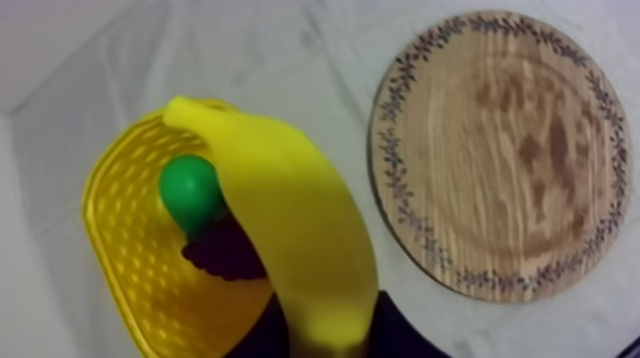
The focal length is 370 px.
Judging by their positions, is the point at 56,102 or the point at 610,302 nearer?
the point at 610,302

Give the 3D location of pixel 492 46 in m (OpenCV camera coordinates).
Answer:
(0.196, -0.155, 0.362)

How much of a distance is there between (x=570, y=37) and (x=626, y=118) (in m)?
0.12

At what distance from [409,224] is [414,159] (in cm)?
6.6

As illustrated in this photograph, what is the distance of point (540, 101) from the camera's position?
0.35 meters

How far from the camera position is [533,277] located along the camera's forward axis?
1.138 ft

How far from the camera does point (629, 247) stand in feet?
1.06

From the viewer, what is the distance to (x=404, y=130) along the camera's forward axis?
371 mm

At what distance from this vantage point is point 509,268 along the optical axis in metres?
0.35

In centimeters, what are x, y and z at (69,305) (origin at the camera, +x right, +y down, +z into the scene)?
(-36.8, 18.0, 42.9)

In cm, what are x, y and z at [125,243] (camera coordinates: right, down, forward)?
(-19.5, 6.0, 33.0)

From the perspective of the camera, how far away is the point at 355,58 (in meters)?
0.39

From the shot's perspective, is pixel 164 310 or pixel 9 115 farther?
pixel 9 115

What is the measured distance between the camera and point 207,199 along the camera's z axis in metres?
0.34

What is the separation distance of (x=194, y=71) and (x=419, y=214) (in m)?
0.31

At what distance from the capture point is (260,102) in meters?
0.40

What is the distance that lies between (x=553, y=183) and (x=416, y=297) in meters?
0.20

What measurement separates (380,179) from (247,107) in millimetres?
169

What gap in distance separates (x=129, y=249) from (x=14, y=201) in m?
0.30

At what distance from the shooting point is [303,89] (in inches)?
15.64

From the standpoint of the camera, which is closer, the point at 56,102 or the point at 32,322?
the point at 32,322
